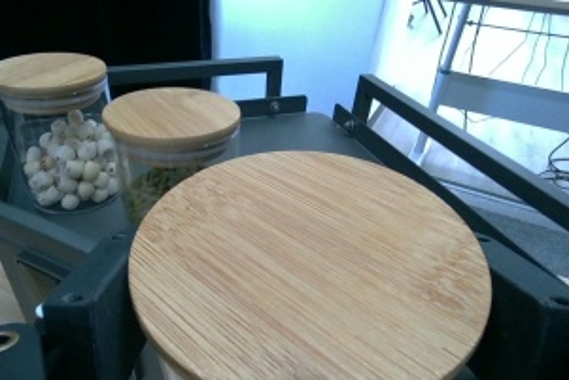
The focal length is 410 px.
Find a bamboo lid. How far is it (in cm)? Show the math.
Position in the image: (310, 278)
Endpoints: (131, 286), (490, 286)
Span in the image = 490 - 131 = 359 px
Physical span ≈ 5.3 cm
Depth = focal length * physical span / span in the image = 410 * 5.3 / 359 = 6.1 cm
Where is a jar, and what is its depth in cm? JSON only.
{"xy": [46, 87], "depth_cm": 22.0}
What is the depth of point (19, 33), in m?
1.206
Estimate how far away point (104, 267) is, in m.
0.074
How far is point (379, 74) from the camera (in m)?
1.808
